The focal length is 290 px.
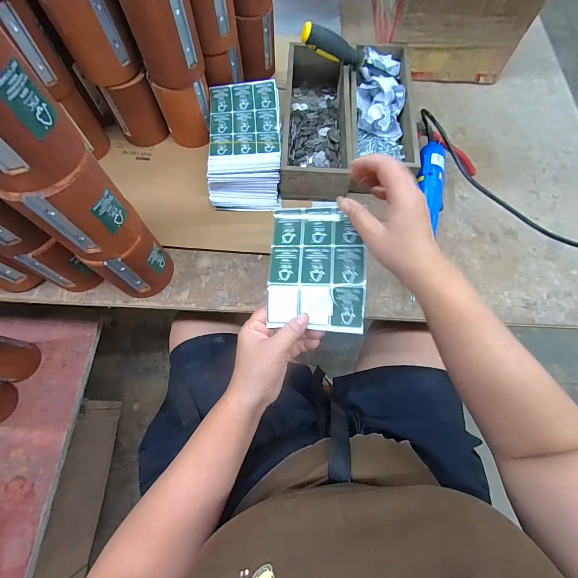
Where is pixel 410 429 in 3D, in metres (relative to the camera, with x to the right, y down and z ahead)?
(0.170, 0.196, 0.410)

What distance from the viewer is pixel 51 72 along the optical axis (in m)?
0.38

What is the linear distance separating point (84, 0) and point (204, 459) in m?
0.51

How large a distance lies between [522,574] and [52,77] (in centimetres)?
65.0

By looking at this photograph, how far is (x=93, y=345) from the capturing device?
621 millimetres

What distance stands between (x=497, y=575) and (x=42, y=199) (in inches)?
15.70

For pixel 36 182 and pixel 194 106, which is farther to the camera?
pixel 194 106

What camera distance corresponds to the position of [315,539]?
185 millimetres

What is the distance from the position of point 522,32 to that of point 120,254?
0.71m

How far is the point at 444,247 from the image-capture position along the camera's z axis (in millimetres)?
443

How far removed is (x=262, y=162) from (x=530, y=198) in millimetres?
438

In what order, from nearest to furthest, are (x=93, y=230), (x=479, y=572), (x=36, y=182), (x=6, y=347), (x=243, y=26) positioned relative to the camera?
(x=479, y=572) → (x=36, y=182) → (x=93, y=230) → (x=243, y=26) → (x=6, y=347)

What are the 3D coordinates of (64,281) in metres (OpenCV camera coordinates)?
(-0.298, -0.009, 0.388)

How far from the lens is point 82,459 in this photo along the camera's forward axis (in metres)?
0.78

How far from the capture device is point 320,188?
43.4 centimetres

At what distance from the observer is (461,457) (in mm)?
372

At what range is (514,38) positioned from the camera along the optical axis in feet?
1.63

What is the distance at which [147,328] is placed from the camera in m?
1.12

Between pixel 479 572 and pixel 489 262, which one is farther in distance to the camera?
pixel 489 262

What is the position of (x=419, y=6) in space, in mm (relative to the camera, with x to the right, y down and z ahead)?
(210, -455, 470)

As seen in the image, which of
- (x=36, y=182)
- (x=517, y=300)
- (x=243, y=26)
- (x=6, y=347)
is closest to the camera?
(x=36, y=182)

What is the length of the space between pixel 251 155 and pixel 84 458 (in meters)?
0.90

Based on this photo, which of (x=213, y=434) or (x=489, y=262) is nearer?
(x=213, y=434)
